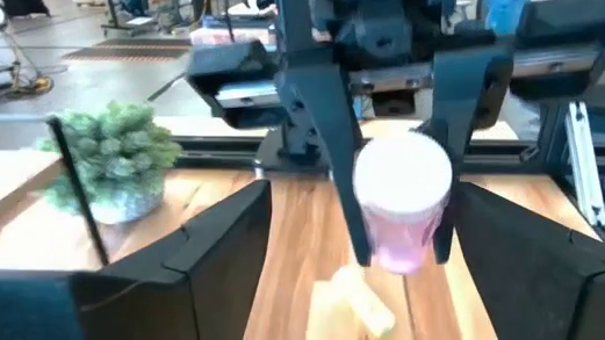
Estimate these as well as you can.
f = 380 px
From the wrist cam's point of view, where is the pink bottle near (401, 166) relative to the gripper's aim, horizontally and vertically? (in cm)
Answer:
right by 0.7 centimetres and up by 1.3 centimetres
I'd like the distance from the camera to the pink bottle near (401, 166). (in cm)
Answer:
about 9.9 centimetres
